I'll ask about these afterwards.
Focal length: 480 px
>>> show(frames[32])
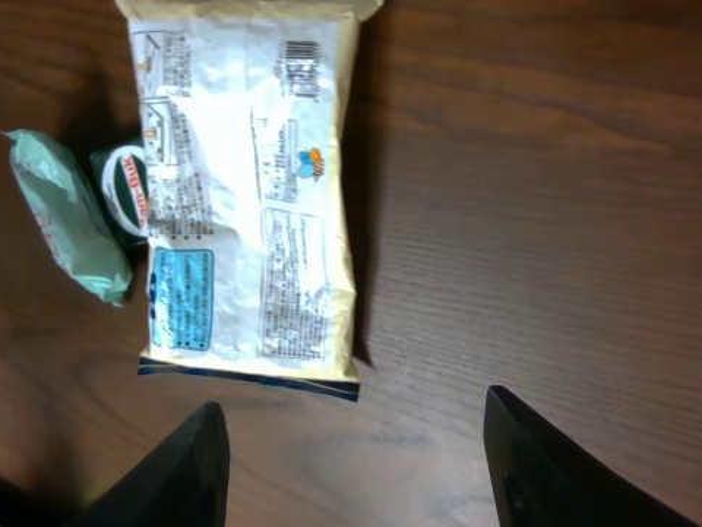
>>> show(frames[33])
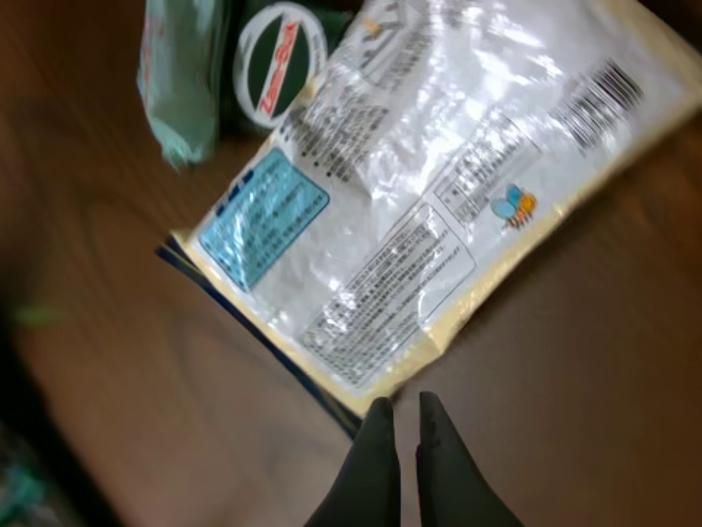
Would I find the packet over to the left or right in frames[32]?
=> left
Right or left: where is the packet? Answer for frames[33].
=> right
